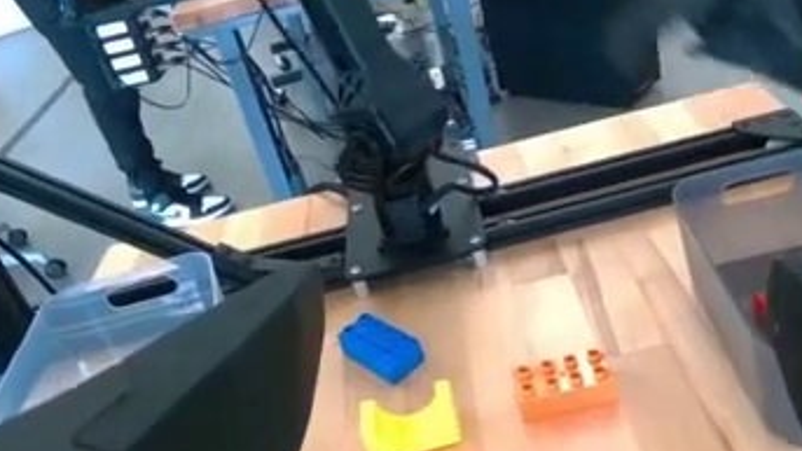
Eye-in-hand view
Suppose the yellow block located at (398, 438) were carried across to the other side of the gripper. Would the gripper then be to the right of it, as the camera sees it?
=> no
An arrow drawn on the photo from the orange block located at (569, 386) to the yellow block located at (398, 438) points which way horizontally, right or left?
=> left
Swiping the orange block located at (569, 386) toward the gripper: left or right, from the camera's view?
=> left
